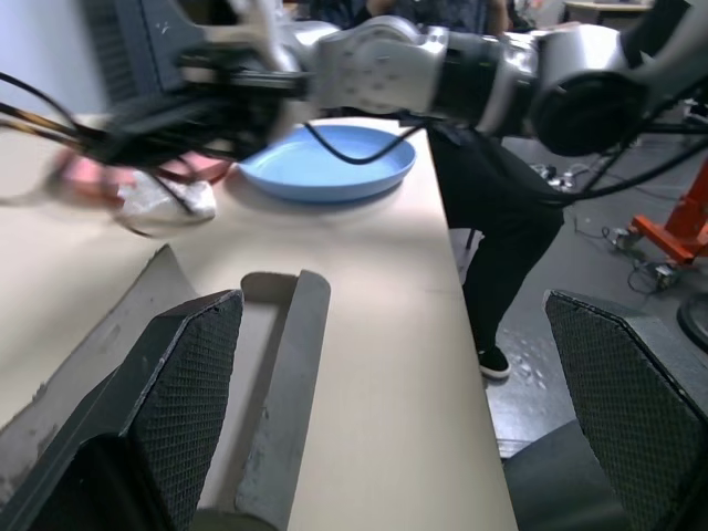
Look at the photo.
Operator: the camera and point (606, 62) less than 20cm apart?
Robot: Nope.
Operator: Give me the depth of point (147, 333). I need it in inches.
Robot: About 3in.
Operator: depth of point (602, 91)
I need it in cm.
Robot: About 26cm.
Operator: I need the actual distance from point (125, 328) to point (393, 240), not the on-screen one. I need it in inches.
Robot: About 8in.
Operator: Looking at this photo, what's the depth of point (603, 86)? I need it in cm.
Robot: About 26cm.
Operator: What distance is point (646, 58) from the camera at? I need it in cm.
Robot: About 26cm.
